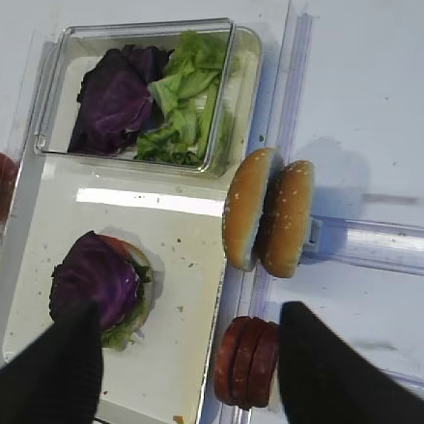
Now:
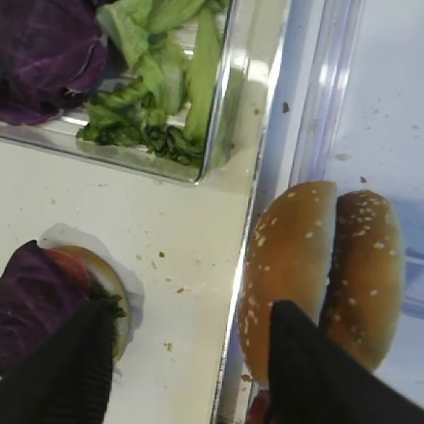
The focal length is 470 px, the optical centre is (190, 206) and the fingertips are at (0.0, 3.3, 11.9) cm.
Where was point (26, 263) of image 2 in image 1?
[86, 242]
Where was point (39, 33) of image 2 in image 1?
[111, 100]
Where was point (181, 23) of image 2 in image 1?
[197, 94]
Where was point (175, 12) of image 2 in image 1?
[194, 86]
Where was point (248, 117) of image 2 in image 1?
[238, 145]
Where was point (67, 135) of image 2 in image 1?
[121, 160]
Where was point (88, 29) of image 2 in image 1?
[141, 94]
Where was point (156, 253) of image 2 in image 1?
[175, 240]
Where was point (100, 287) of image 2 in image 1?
[135, 261]
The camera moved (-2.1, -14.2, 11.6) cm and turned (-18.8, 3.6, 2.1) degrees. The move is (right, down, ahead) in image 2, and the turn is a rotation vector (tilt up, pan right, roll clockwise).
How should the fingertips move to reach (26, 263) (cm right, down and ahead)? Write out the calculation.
Match in image 1: (86, 242)
Lens distortion: small
With the camera's turn undone = (86, 242) rotated by (18.8, -3.6, -2.1) degrees = (49, 89)
Parallax in y = 89 - 263 = -174 px
Pixels from centre = 89 - 206 = -117 px
Depth = (focal length * move down - pixels from centre * move ahead) / parallax = (470 * (-14.2) - (-117) * 11.6) / (-174) = (-6674 - (-1357.2)) / (-174) = -5316.8 / (-174) = 30.6 cm
Right of the camera = (x - centre x) * depth / focal length = (26 - 190) * 30.6 / 470 = -10.7 cm
Down from the camera = (y - centre y) * depth / focal length = (263 - 206) * 30.6 / 470 = 3.7 cm
From the fingertips = (right, down, depth) - fingertips = (-10.7, 3.7, 30.6) - (0.0, 3.3, 11.9) = (-10.7, 0.4, 18.7) cm
Would the fingertips close on that exact spot? no
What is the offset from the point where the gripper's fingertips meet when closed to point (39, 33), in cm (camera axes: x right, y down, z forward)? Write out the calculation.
Match in image 1: (111, 100)
Lens distortion: small
With the camera's turn undone = (111, 100) rotated by (18.8, -3.6, -2.1) degrees = (59, -81)
Parallax in y = -81 - 33 = -114 px
Pixels from centre = -81 - 206 = -287 px
Depth = (focal length * move down - pixels from centre * move ahead) / parallax = (470 * (-14.2) - (-287) * 11.6) / (-114) = (-6674 - (-3329.2)) / (-114) = -3344.8 / (-114) = 29.3 cm
Right of the camera = (x - centre x) * depth / focal length = (39 - 190) * 29.3 / 470 = -9.4 cm
Down from the camera = (y - centre y) * depth / focal length = (33 - 206) * 29.3 / 470 = -10.8 cm
From the fingertips = (right, down, depth) - fingertips = (-9.4, -10.8, 29.3) - (0.0, 3.3, 11.9) = (-9.4, -14.1, 17.4) cm
Would the fingertips close on that exact spot? no
